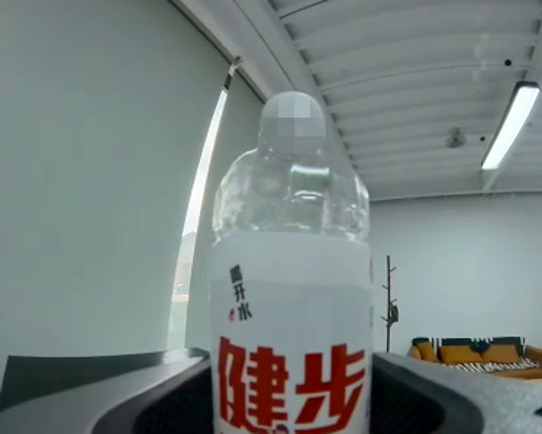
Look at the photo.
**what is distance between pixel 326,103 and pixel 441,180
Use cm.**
227 centimeters

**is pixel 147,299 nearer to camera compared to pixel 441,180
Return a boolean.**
true

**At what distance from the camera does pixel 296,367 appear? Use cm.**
5 centimeters

